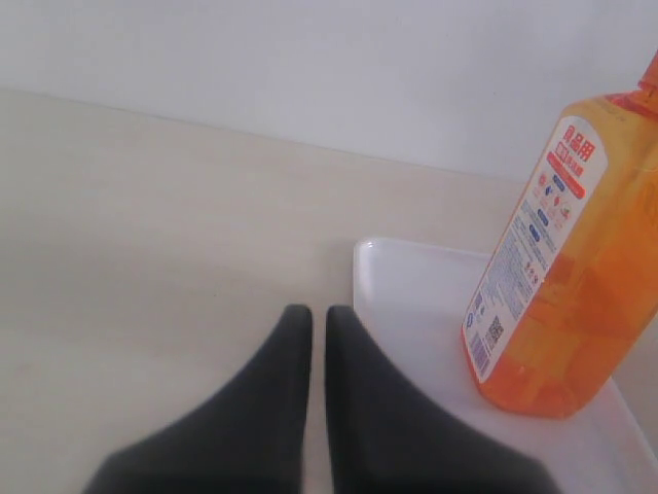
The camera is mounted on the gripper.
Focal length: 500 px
Checking: how far is the spot at pixel (532, 21) from my camera right now (m)? Reply in plain English. Answer: Along the camera's viewing axis, the spot at pixel (532, 21) is 0.584 m out.
Along the viewing direction, how far away is the white tray seen at (411, 298) (m)? Reply in plain English. Answer: Looking through the camera, the white tray seen at (411, 298) is about 0.436 m away.
Determine the additional camera distance of the spot at pixel (466, 393) over the orange soap bottle seen at (576, 279). Give it in m. Reply in plain English. Answer: The camera's distance to the spot at pixel (466, 393) is greater than its distance to the orange soap bottle seen at (576, 279) by 0.068 m.
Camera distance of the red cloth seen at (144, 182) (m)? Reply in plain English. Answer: No red cloth in view, so I can't say.
I need the actual distance from the spot at pixel (443, 215) to the spot at pixel (563, 151), not the on-screen one. Give it in m. Reply in plain English. Answer: Measured point to point, the spot at pixel (443, 215) and the spot at pixel (563, 151) are 0.285 m apart.
